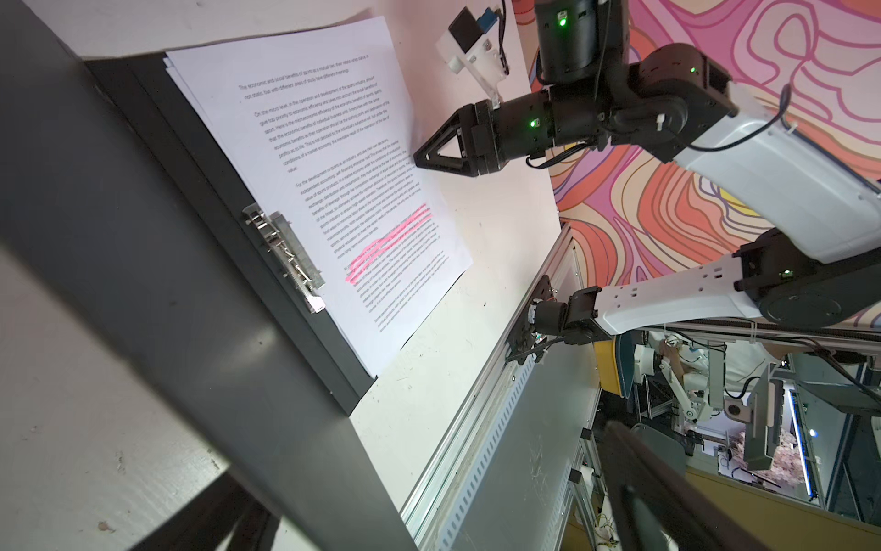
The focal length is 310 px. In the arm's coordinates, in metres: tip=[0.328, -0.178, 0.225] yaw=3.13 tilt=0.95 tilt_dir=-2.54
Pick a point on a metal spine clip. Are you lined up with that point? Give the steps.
Metal spine clip: pixel (273, 228)
Where the gripper would land, going straight down: (228, 347)
Error right in the picture ≈ 0.032 m
Error up in the picture ≈ 0.089 m
Picture right, in the arm's axes = (cos(yaw), sin(yaw)) = (cos(3.13), sin(3.13)) = (-1.000, 0.012)
Picture up, in the arm's axes = (-sin(yaw), cos(yaw)) = (-0.012, -1.000)
Move = error right × picture right + error up × picture up = 0.032 × (-1.000, 0.012) + 0.089 × (-0.012, -1.000) = (-0.033, -0.089) m
New position = tip + move = (0.328, -0.178) + (-0.033, -0.089) = (0.295, -0.267) m
Length of the move = √((-0.033)² + (-0.089)²) = 0.095 m
Lined up (within 0.02 m)? 0.095 ≥ 0.02, so no
